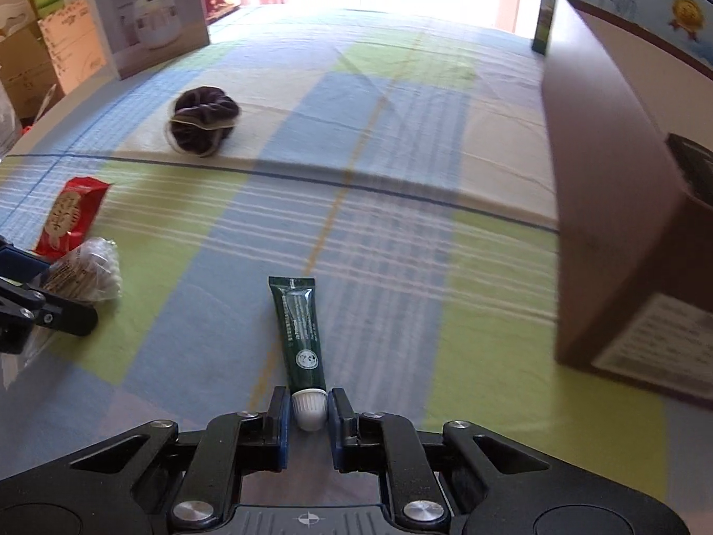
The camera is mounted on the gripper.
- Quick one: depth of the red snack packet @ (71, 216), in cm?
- 22.4 cm
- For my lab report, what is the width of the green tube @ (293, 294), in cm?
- 1.7 cm
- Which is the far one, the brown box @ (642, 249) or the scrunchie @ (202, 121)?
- the scrunchie
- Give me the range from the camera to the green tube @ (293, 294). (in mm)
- 188 mm
